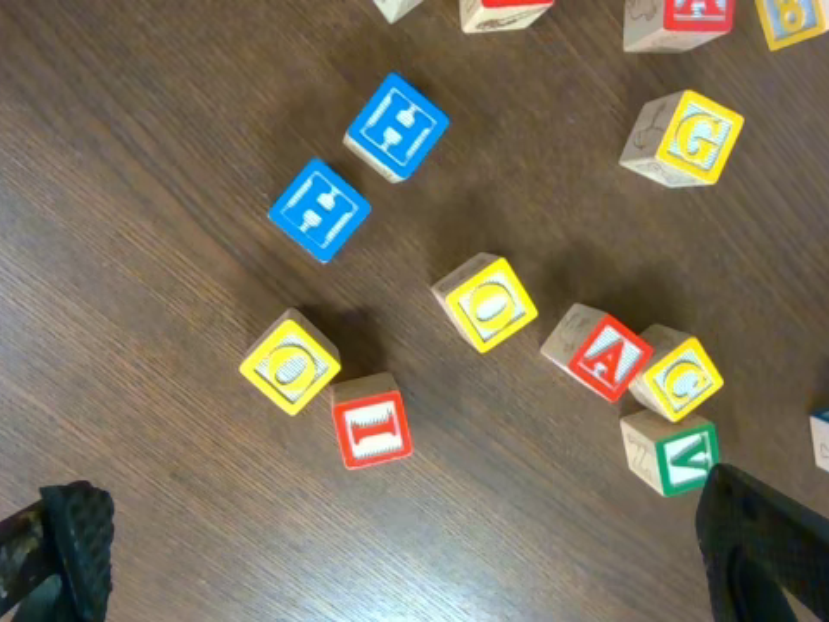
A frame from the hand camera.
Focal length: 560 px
Input: Range to the block at (292, 361)? Measure in metres. A rough figure will do.
Output: 0.23 m.
Input: What's the grasp width for the block at (292, 361)? Measure in metres. A rough figure will do.
Output: 0.03 m, roughly.
Input: How much is the width of the red-lettered cube at (591, 346)? Measure in metres. A rough figure will do.
Output: Just about 0.04 m.
